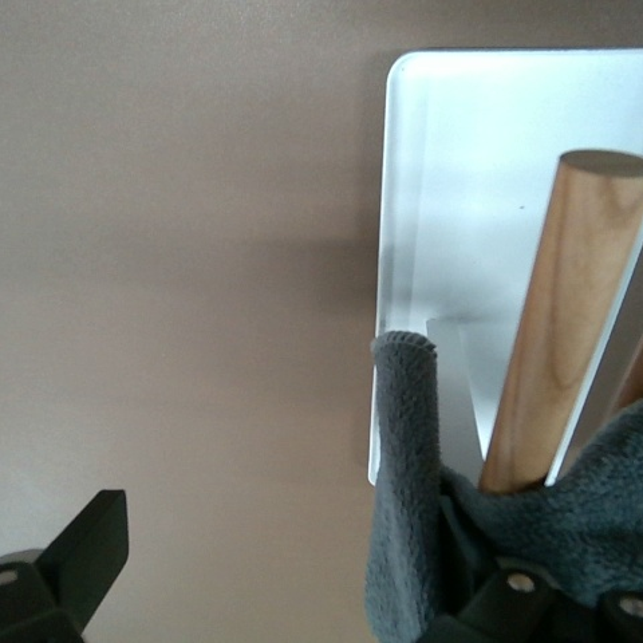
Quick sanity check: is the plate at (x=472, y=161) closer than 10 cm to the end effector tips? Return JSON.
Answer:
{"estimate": false}
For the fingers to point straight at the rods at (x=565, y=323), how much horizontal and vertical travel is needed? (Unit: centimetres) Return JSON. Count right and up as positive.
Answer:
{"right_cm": 5.5, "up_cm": 6.9}
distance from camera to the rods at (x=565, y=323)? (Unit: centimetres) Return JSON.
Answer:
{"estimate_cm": 9.3}
